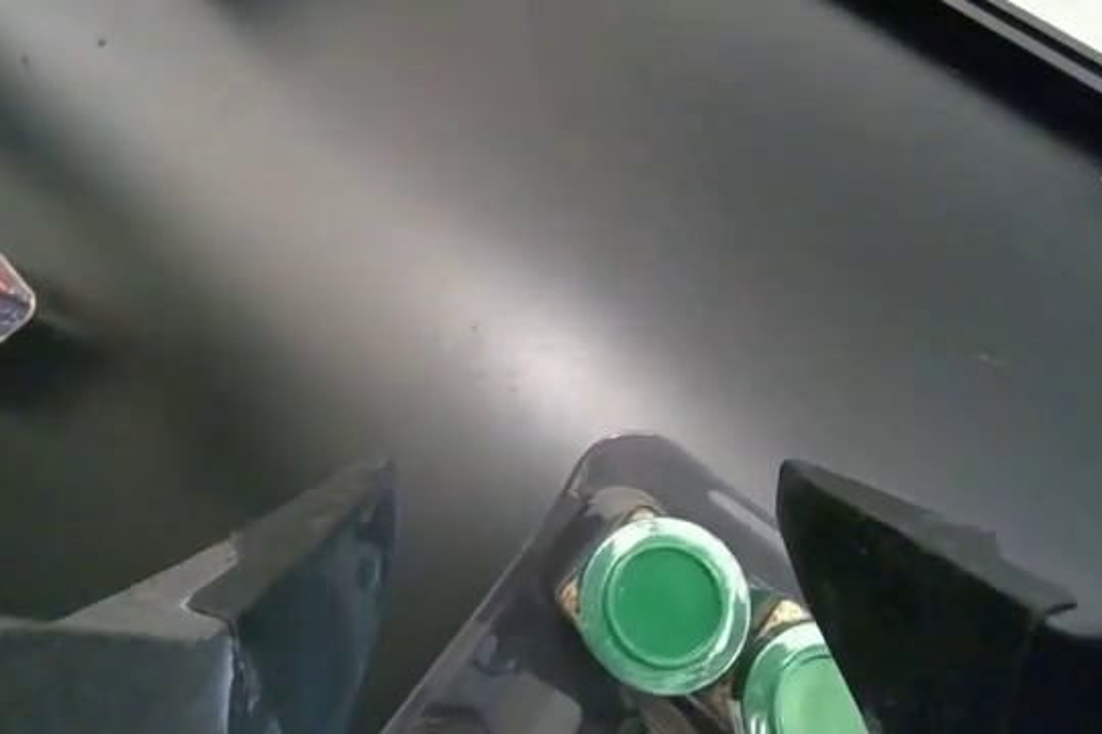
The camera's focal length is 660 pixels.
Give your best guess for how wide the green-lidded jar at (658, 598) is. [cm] 4.4
